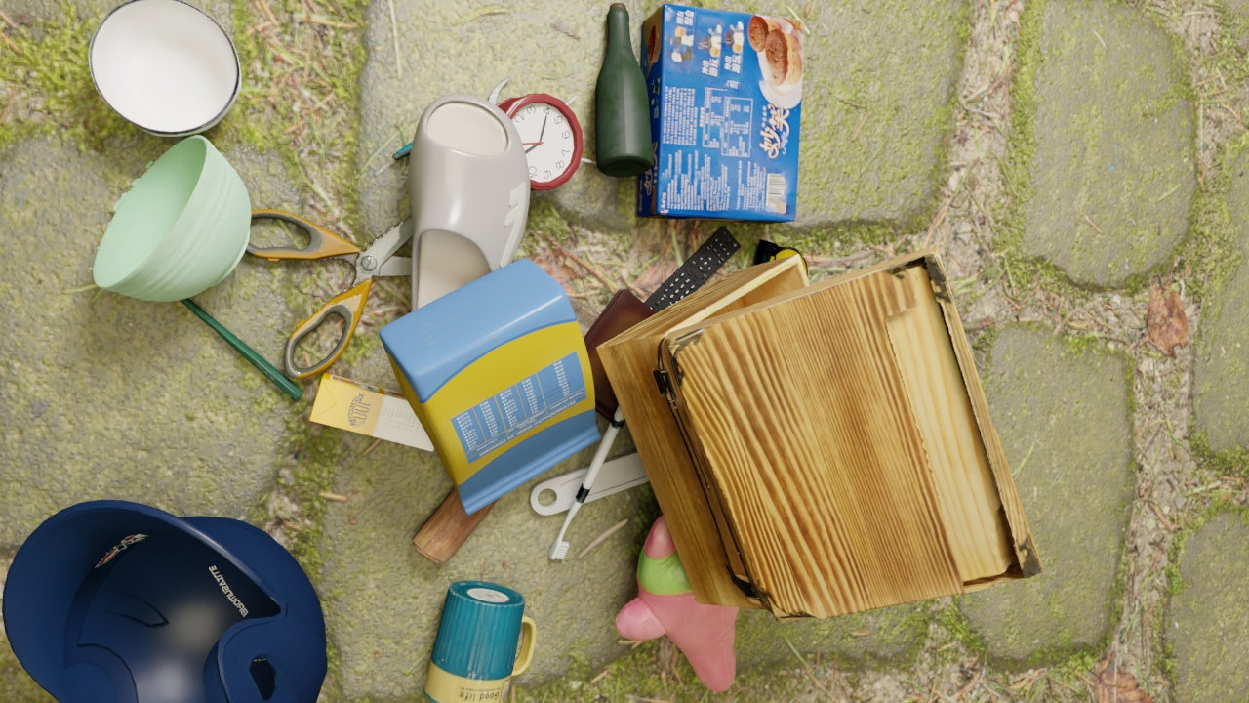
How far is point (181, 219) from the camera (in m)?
0.729
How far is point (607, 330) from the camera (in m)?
0.892
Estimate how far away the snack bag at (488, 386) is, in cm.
82.0
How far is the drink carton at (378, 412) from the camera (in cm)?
85.5
